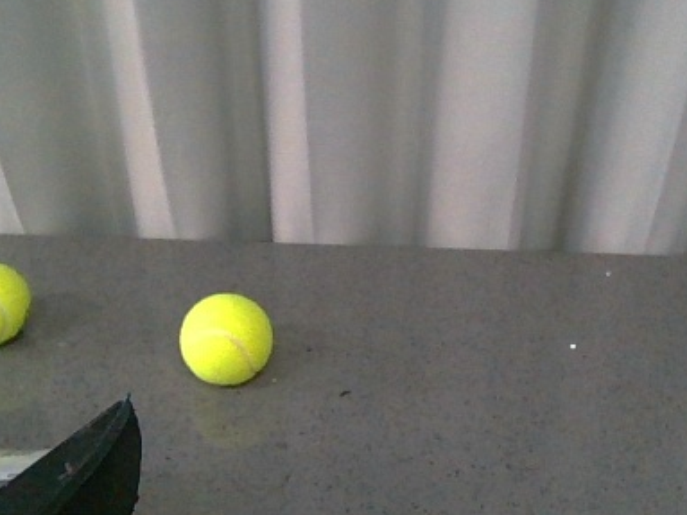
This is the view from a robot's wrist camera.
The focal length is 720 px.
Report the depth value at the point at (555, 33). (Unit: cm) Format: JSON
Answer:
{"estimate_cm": 61.9}
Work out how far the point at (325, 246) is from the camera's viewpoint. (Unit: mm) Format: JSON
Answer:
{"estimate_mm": 719}
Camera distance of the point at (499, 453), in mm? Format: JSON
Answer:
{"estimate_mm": 471}
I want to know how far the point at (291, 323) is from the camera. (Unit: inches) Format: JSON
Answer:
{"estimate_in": 23.7}
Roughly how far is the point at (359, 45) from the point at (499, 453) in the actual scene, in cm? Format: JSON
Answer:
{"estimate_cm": 36.1}
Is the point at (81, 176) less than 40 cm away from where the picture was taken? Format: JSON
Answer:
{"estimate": false}
